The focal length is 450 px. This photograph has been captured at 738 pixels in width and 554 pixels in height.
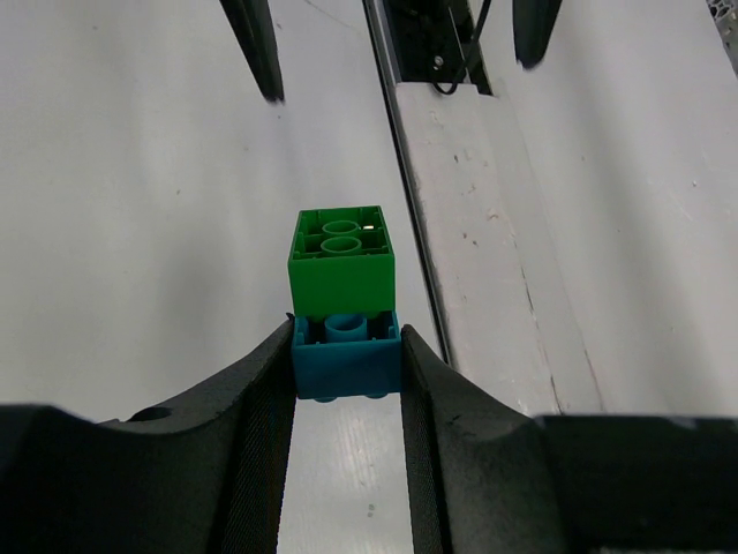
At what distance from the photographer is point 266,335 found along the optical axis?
354 mm

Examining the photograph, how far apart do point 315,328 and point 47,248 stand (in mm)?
289

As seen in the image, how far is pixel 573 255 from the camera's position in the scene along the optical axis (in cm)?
46.3

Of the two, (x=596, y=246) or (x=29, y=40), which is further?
(x=596, y=246)

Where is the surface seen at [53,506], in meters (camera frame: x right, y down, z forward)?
(-0.027, 0.019, 0.038)

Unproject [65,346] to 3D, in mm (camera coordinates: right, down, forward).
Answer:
(-213, 47, 314)

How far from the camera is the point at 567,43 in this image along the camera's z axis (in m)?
0.54

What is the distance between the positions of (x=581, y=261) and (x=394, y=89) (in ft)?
0.84

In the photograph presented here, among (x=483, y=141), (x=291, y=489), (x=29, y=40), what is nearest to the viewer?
(x=291, y=489)

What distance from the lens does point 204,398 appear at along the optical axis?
8.5cm

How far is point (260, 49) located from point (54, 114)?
320 mm

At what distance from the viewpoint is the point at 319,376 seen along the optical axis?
0.13 m

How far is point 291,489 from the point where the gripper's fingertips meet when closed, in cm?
23.3

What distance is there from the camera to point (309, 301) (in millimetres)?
136

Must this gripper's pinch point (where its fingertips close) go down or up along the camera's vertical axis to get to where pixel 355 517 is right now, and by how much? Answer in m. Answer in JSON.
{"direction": "down", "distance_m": 0.162}

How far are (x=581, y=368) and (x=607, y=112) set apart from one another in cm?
30.8

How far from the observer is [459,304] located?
1.315ft

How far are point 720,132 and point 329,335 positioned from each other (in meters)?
0.66

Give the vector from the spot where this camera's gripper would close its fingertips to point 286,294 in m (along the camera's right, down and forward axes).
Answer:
(-0.060, -0.006, 0.216)

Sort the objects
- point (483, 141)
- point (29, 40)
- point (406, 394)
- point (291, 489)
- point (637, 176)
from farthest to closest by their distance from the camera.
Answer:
point (637, 176)
point (483, 141)
point (29, 40)
point (291, 489)
point (406, 394)

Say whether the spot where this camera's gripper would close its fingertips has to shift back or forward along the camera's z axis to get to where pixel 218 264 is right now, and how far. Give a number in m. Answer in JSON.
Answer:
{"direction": "forward", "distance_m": 0.208}

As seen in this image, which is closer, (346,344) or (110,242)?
(346,344)

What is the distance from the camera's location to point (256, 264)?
0.36 metres

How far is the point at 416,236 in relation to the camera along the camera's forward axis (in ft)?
1.35

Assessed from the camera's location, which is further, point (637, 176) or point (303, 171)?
point (637, 176)

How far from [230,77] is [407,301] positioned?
0.25 meters

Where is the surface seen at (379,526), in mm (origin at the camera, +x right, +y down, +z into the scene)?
(10, 188, 342)
